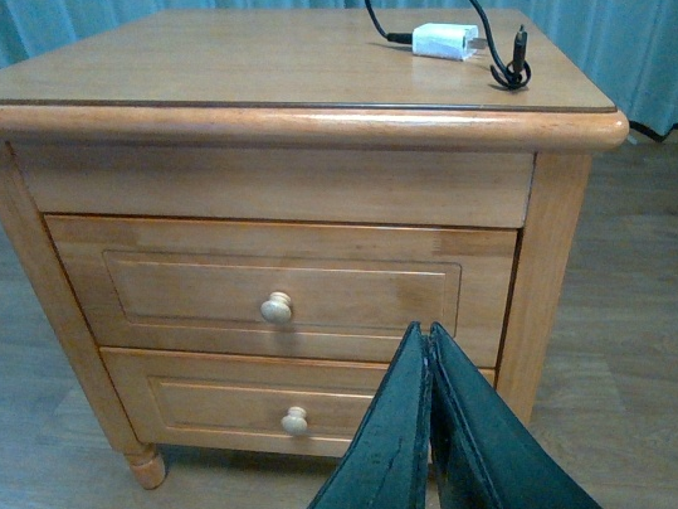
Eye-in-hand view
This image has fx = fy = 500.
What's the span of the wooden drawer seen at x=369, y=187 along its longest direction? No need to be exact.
370 millimetres.

